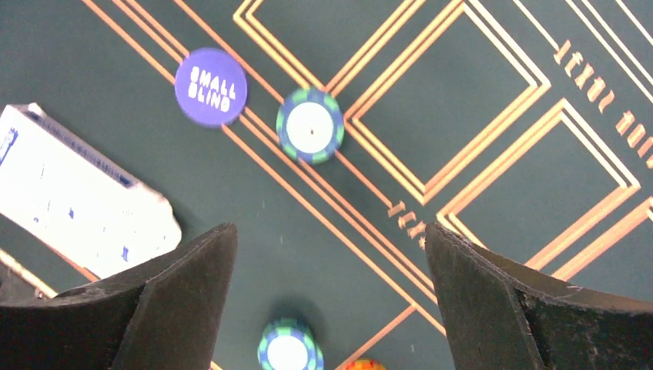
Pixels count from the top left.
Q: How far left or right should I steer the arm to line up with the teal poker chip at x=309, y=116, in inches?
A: 0.5 left
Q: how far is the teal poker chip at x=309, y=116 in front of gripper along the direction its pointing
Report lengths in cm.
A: 8.0
